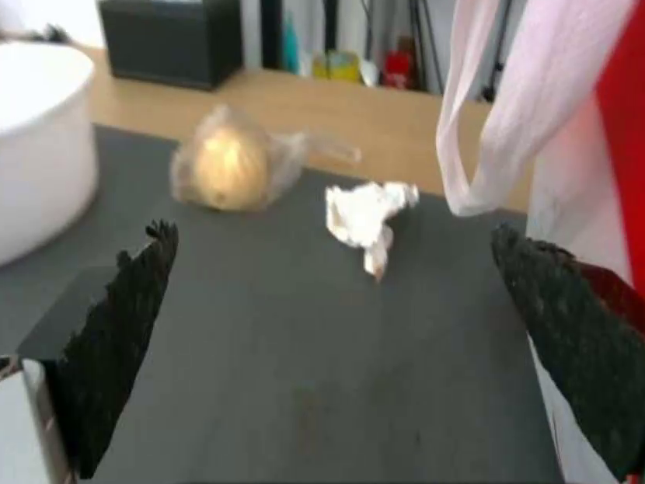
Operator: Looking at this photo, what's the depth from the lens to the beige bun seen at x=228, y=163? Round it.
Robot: ~14 in
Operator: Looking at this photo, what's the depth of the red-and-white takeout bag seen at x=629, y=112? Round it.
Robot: ~4 in
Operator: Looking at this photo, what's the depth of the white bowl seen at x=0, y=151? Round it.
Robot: ~10 in
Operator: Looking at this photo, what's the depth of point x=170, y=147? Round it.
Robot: ~18 in
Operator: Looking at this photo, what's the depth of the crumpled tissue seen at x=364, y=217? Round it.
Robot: ~13 in
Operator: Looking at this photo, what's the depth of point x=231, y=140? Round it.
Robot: ~14 in
